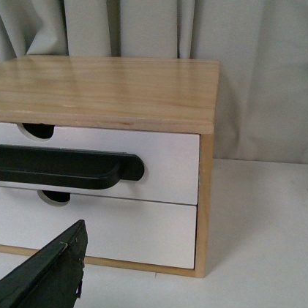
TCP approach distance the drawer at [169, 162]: 164 millimeters
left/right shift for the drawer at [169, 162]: left by 15 millimeters
